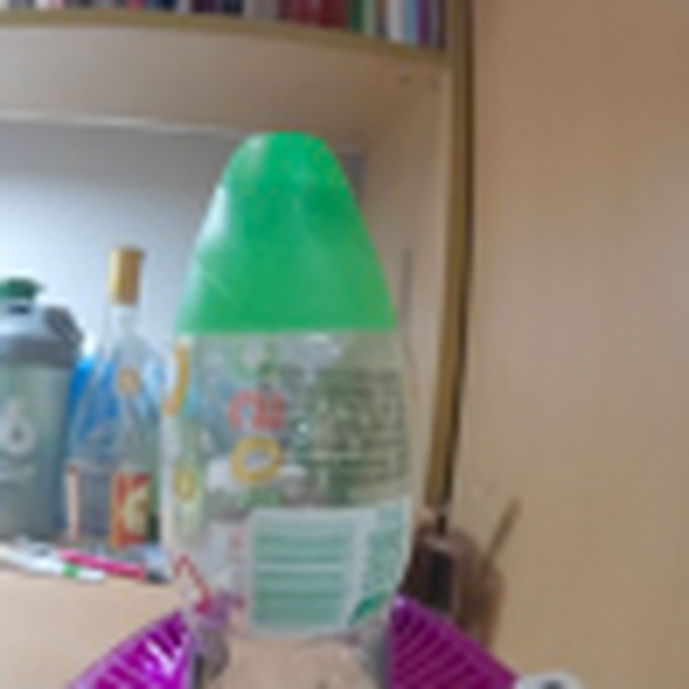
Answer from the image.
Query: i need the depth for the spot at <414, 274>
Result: 561 mm
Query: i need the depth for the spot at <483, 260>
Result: 479 mm
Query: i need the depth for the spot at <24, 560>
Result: 425 mm
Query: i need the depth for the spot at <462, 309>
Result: 501 mm
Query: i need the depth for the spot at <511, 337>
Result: 428 mm
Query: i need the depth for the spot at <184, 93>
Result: 571 mm
